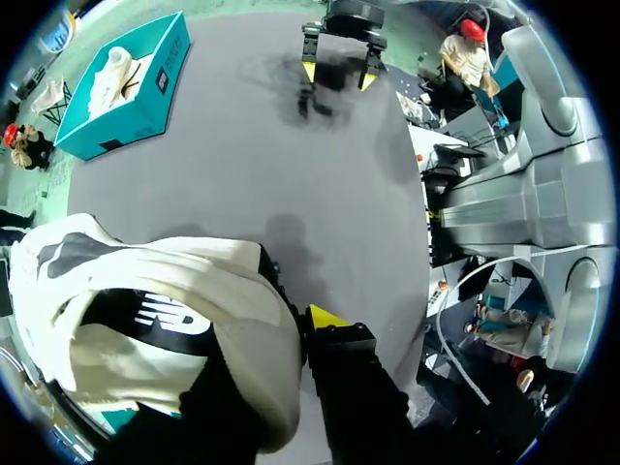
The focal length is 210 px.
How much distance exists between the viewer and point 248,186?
376mm

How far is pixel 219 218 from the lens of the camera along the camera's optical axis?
0.364 metres

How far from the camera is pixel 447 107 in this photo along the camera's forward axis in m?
1.353

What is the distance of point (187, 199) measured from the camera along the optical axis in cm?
35.4

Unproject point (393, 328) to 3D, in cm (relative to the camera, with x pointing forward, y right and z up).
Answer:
(42.0, 22.2, -23.5)

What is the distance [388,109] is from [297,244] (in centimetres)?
43.1

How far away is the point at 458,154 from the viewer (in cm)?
64.1

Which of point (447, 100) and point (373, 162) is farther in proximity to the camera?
point (447, 100)

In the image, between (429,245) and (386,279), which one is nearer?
(386,279)

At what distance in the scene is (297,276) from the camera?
1.267ft

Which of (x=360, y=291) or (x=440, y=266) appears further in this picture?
(x=440, y=266)

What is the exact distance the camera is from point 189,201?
0.354m

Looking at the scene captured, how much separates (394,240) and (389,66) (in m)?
1.969

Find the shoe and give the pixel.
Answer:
[144, 291]

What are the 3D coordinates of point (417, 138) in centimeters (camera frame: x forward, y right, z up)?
(70.9, 49.1, 40.0)

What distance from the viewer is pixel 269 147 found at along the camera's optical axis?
38.6 centimetres

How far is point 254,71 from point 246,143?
0.731 ft

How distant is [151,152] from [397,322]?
2.271ft
